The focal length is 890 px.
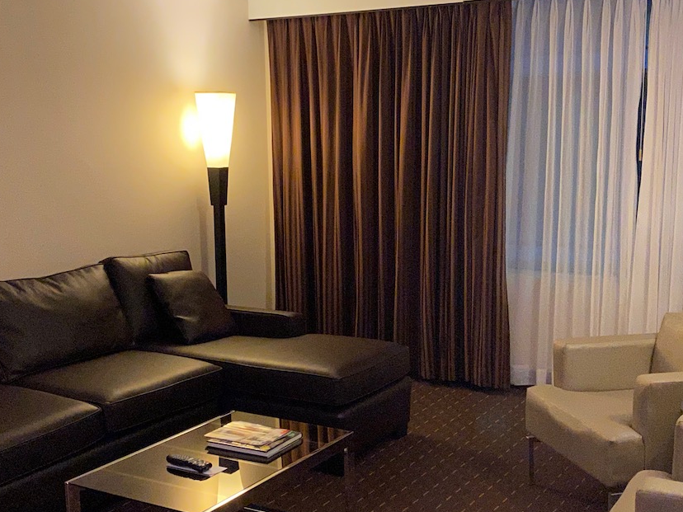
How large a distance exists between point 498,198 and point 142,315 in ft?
7.28

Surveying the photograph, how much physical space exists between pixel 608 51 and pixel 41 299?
3392 mm

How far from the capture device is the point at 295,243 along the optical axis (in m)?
6.17

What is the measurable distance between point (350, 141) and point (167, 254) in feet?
4.88

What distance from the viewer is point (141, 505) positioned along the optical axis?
388cm

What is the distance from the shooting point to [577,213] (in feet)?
17.4

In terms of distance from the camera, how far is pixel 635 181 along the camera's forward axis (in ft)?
16.7

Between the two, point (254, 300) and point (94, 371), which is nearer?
point (94, 371)

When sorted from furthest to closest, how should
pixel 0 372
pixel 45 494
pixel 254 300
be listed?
pixel 254 300 > pixel 0 372 > pixel 45 494

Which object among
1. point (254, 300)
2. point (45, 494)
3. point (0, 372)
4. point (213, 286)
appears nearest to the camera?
point (45, 494)

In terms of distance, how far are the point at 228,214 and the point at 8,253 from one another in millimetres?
1743

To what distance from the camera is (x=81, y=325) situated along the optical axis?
447cm

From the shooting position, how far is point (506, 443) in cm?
457

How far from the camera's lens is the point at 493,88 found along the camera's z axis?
536cm

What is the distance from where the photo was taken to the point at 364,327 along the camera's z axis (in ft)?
19.4

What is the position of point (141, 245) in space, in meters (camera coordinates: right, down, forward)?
(-1.21, -0.06, 5.41)

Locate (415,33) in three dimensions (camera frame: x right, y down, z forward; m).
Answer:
(0.46, -1.39, 5.57)

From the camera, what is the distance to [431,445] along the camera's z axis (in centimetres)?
456

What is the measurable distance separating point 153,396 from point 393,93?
105 inches

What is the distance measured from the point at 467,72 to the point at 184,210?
1.97 m

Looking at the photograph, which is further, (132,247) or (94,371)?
(132,247)

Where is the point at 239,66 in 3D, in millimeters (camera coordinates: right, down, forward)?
(-687, -1280, 6057)
